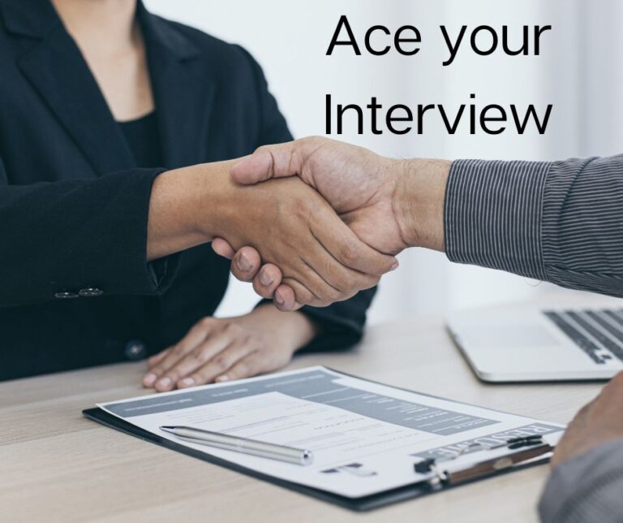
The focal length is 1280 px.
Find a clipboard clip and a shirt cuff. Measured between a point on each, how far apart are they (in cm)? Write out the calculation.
Clipboard clip: at (483, 465), depth ≈ 85.4 cm
Shirt cuff: at (496, 215), depth ≈ 111.7 cm
Difference in the image plane ≈ 18.2 cm
Depth difference = 111.7 - 85.4 = 26.3 cm
Distance = sqrt(difference in the image plane^2 + depth difference^2) = sqrt(18.2^2 + 26.3^2) = 32.0 cm
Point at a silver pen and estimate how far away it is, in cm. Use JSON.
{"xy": [241, 444], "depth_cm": 90.7}
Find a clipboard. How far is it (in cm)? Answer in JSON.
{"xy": [380, 499], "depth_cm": 81.6}
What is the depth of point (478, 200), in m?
1.131
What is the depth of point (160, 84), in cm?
145.5
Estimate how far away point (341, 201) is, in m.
1.227
